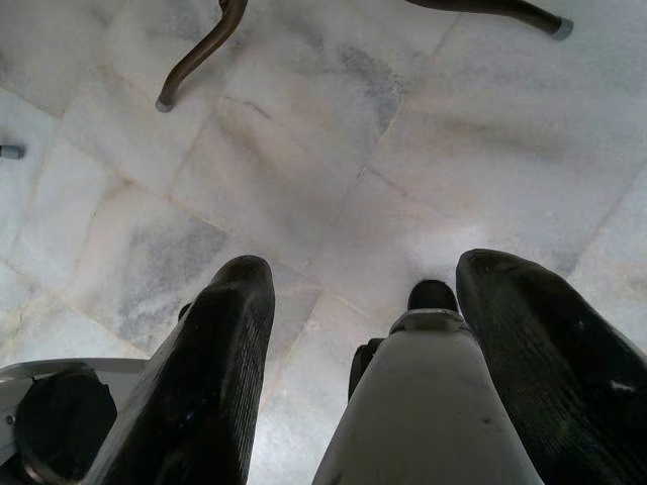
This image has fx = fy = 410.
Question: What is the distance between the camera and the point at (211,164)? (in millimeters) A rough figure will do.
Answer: 687

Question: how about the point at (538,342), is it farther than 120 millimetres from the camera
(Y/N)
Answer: N.

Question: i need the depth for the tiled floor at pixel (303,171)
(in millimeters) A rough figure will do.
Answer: 648

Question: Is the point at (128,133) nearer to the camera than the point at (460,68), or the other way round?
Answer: point at (460,68)

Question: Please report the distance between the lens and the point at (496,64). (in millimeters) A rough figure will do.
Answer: 591

